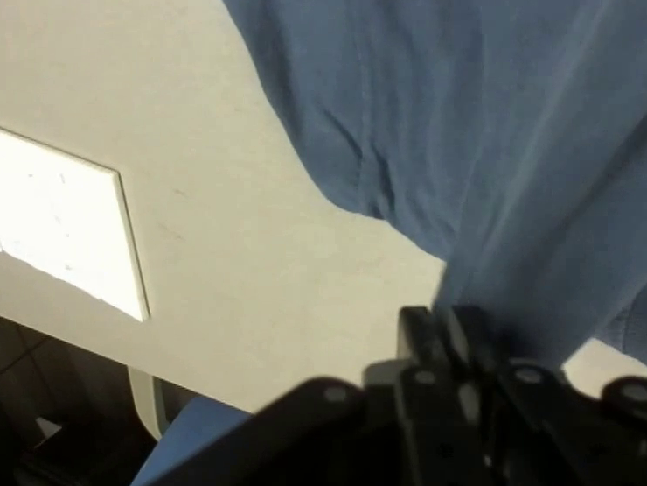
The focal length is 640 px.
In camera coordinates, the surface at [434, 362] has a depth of 135 millimeters.
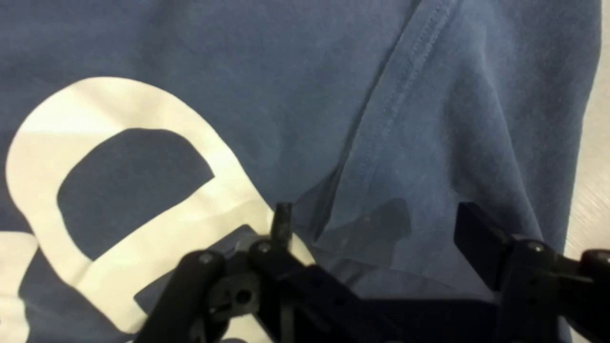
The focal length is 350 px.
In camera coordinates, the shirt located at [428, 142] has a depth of 187 millimeters.
